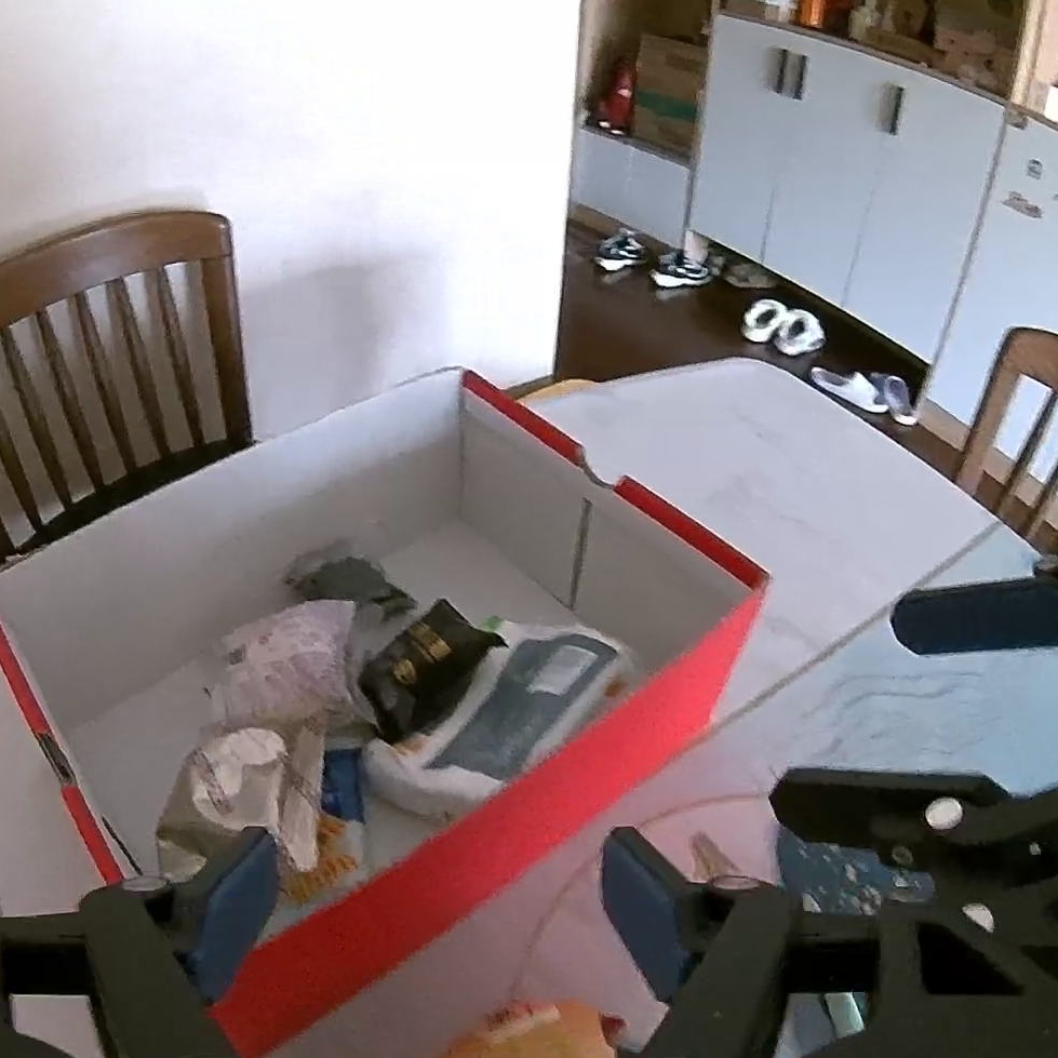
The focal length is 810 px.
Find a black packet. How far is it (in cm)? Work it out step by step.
Pixel: (428, 666)
Endpoints: (374, 717), (476, 627)
Size in pixels = sqrt((476 - 374)^2 + (717 - 627)^2) = 136 px
Physical size: about 6.3 cm
Depth = focal length * physical size / size in pixels = 810 * 6.3 / 136 = 37.5 cm
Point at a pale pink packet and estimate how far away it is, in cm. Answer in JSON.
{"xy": [293, 666], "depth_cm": 37.0}
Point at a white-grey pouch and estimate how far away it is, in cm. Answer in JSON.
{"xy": [514, 709], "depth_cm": 35.4}
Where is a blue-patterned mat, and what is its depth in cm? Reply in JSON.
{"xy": [1012, 709], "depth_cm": 40.9}
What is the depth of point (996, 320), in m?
1.600
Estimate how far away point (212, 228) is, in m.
0.896
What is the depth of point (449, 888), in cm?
29.2
